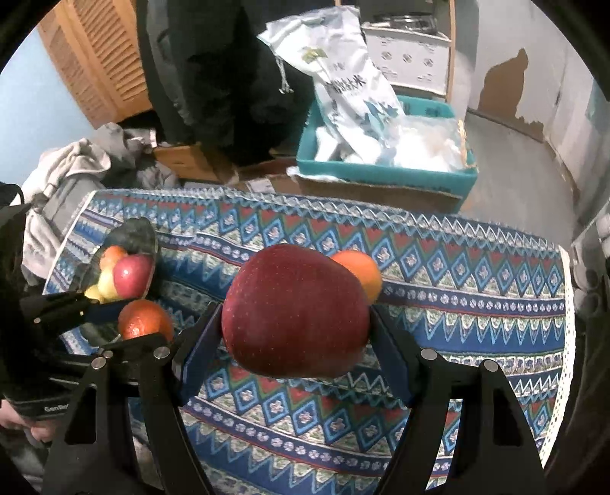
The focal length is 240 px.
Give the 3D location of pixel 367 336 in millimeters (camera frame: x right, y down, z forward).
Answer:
(34, 43, 103)

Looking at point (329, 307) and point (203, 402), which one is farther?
point (203, 402)

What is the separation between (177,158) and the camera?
853 mm

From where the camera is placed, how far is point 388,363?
8.1cm

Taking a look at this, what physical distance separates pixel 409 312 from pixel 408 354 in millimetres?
197

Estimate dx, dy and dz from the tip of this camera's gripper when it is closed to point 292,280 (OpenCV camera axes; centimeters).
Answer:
(-0.2, -2.3, -3.4)

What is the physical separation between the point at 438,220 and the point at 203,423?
388 mm

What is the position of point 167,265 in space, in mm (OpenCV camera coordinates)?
(-199, 30, 327)

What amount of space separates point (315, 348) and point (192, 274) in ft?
0.814

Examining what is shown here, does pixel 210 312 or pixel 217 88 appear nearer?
pixel 210 312

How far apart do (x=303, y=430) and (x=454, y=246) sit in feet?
0.928

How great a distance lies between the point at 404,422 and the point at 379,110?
0.523 meters

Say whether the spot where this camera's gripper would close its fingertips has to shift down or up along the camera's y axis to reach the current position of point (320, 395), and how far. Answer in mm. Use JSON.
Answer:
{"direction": "down", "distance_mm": 126}

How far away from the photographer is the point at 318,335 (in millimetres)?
91

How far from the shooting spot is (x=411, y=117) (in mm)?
345

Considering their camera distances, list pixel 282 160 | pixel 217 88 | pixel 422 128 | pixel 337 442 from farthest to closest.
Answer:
pixel 282 160 > pixel 217 88 > pixel 422 128 > pixel 337 442

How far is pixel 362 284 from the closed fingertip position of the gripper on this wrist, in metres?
0.110

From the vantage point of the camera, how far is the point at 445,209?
408mm

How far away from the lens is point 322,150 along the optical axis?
18.24 inches

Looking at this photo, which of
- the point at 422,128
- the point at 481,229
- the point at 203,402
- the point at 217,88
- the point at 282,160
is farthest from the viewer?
the point at 282,160

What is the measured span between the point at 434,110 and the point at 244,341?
0.643m

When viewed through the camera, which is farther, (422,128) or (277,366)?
(422,128)

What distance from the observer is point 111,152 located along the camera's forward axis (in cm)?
63.7

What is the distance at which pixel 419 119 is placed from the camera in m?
0.338

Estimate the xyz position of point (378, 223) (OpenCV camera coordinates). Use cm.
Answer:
(10.3, -2.8, 28.0)

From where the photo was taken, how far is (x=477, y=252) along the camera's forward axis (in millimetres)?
239

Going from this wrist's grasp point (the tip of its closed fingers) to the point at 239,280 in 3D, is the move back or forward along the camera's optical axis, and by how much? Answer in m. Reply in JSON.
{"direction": "back", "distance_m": 0.029}
